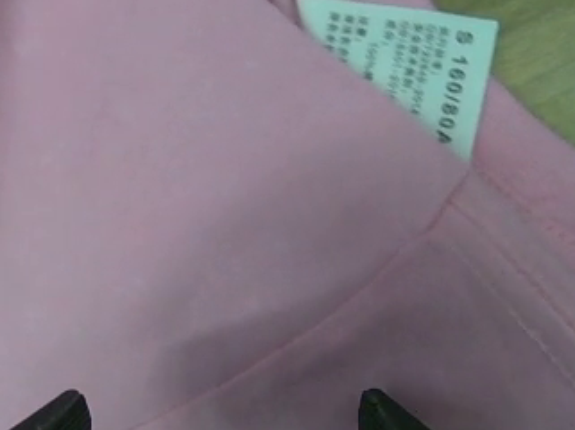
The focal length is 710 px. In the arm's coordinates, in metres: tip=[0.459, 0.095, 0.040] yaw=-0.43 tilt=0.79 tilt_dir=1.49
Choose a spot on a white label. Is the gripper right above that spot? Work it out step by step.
White label: at (429, 56)
Going straight down, the gripper lands at: (255, 383)
Gap right in the picture ≈ 0.040 m
Gap up in the picture ≈ 0.073 m
Picture right, in the arm's axes = (cos(yaw), sin(yaw)) = (cos(-0.43), sin(-0.43)) = (0.909, -0.417)
Picture up, in the arm's axes = (-sin(yaw), cos(yaw)) = (0.417, 0.909)
Move = gap right × picture right + gap up × picture up = 0.040 × (0.909, -0.417) + 0.073 × (0.417, 0.909) = (0.067, 0.050) m
Goal = tip + move = (0.459, 0.095) + (0.067, 0.050) = (0.526, 0.145) m
Length of the move = √(0.067² + 0.050²) = 0.084 m
Lined up (within 0.02 m)? 0.084 ≥ 0.02, so no
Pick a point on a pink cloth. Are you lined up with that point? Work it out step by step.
Pink cloth: at (18, 142)
Going straight down, the gripper lands at: (255, 383)
Gap right in the picture ≈ -0.062 m
Gap up in the picture ≈ 0.059 m
Picture right, in the arm's axes = (cos(yaw), sin(yaw)) = (cos(-0.43), sin(-0.43)) = (0.909, -0.417)
Picture up, in the arm's axes = (-sin(yaw), cos(yaw)) = (0.417, 0.909)
Move = gap right × picture right + gap up × picture up = -0.062 × (0.909, -0.417) + 0.059 × (0.417, 0.909) = (-0.032, 0.079) m
Goal = tip + move = (0.459, 0.095) + (-0.032, 0.079) = (0.427, 0.174) m
Length of the move = √((-0.032)² + 0.079²) = 0.085 m
Lined up (within 0.02 m)? 0.085 ≥ 0.02, so no
